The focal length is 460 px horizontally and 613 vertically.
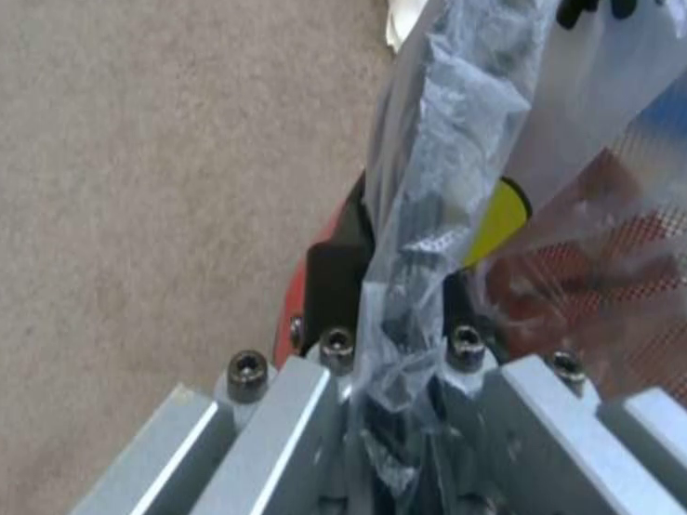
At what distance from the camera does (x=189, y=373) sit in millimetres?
357

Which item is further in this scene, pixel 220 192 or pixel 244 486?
pixel 220 192

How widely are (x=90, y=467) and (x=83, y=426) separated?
23 millimetres

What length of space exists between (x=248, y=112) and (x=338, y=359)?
1.164 ft

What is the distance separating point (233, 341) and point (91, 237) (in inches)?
5.39

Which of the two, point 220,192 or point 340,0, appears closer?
point 220,192

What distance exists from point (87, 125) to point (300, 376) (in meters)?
0.395

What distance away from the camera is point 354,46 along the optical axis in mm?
454

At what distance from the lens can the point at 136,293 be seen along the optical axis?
0.364 meters

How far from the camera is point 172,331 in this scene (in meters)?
0.362

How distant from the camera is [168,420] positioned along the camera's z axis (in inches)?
3.06

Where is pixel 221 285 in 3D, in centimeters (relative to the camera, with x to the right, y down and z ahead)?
(-10.1, 1.8, 37.6)

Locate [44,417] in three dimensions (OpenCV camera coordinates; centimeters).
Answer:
(-22.3, 9.0, 33.2)

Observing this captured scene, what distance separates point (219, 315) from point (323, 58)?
8.51 inches

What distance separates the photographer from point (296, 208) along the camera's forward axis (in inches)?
15.82

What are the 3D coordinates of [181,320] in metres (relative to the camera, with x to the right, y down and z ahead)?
(-0.130, 0.038, 0.365)

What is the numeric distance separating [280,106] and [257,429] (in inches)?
14.81

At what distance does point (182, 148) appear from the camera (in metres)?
0.401

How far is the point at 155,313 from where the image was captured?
0.362m

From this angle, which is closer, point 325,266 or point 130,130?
point 325,266

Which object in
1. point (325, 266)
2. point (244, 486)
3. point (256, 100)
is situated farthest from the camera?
point (256, 100)

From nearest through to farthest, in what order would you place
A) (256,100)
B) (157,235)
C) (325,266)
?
(325,266) → (157,235) → (256,100)

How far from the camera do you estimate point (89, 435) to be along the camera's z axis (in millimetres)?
334
